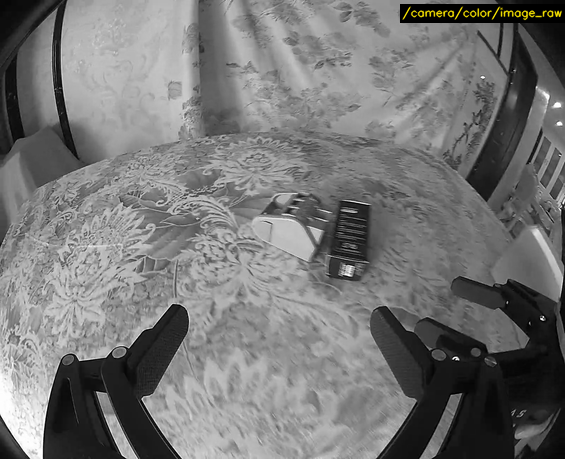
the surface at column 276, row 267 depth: 22.5 cm
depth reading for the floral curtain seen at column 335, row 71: 50.8 cm
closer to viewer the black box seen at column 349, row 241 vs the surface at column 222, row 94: the black box seen at column 349, row 241
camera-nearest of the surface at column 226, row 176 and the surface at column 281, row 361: the surface at column 281, row 361
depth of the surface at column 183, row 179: 30.9 cm
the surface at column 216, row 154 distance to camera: 36.3 cm
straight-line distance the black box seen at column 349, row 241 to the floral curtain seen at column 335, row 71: 62.8 cm
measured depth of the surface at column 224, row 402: 13.7 cm
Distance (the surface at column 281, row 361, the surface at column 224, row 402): 6.0 cm
